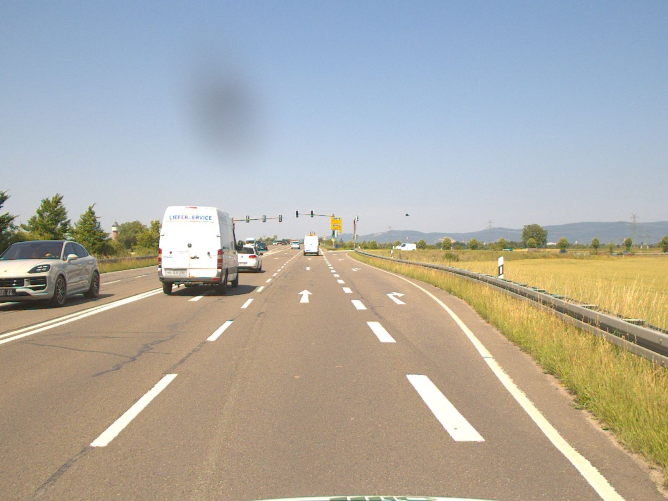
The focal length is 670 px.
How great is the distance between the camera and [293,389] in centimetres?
724

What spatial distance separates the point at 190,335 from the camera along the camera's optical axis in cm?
1158

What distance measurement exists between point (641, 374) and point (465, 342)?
5034mm

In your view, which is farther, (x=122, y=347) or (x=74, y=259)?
(x=74, y=259)

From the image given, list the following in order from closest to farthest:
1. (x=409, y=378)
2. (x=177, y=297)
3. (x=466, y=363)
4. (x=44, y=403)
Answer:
(x=44, y=403) → (x=409, y=378) → (x=466, y=363) → (x=177, y=297)

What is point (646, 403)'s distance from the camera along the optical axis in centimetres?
567

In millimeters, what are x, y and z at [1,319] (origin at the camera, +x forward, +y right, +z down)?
(14158, -6906, 1365)

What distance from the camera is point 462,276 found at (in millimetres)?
22352

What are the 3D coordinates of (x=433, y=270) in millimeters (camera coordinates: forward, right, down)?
(30324, 4492, 870)

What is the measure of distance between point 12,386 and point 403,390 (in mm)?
4245

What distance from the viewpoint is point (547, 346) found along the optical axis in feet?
29.2

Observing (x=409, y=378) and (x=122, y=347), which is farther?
(x=122, y=347)

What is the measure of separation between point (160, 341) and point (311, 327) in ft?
10.1

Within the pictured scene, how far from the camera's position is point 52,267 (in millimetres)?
17498

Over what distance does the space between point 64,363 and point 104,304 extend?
8.54m

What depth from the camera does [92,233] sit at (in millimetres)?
60076

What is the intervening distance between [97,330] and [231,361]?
431 cm

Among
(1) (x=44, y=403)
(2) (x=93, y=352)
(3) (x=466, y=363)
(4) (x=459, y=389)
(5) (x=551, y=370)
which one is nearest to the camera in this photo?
(1) (x=44, y=403)

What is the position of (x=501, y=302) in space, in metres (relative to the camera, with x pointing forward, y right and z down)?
(14.98, 3.73, 1.10)

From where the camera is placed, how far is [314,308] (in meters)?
16.8

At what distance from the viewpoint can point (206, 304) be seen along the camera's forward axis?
1735cm

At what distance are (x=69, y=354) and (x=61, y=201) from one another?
45842mm

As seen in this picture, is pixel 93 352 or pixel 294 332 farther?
pixel 294 332
